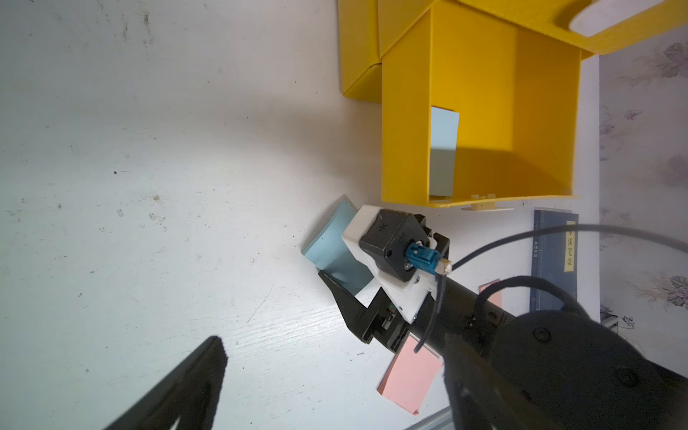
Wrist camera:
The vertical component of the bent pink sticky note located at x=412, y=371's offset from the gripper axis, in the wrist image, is 24.2 cm down.
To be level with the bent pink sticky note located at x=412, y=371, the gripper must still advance 14.0 cm.
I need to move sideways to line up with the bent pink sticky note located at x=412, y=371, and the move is 9.9 cm to the right.
